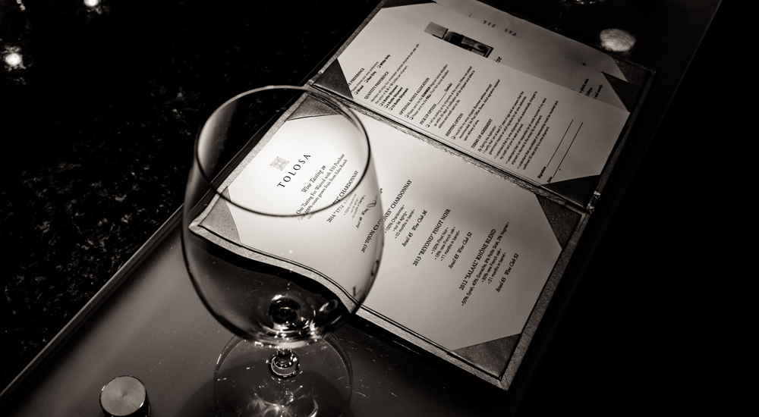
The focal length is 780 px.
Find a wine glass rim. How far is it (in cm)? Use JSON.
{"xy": [305, 91], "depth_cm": 34.4}
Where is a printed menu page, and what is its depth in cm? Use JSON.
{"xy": [424, 228], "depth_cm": 46.2}
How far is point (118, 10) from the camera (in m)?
0.608
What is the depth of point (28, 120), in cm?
52.9
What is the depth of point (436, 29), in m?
0.586
